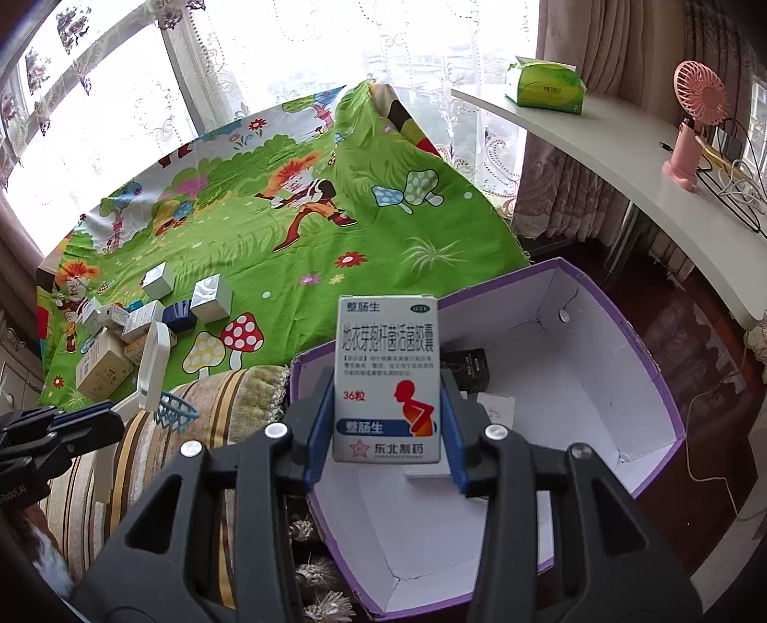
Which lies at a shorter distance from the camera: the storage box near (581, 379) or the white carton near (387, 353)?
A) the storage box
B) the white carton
B
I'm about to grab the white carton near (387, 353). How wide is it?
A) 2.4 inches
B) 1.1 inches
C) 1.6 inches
C
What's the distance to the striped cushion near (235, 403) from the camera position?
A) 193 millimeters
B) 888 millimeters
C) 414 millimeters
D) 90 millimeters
A
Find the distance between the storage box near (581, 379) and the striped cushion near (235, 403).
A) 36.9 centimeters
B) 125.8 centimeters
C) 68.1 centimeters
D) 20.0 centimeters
A
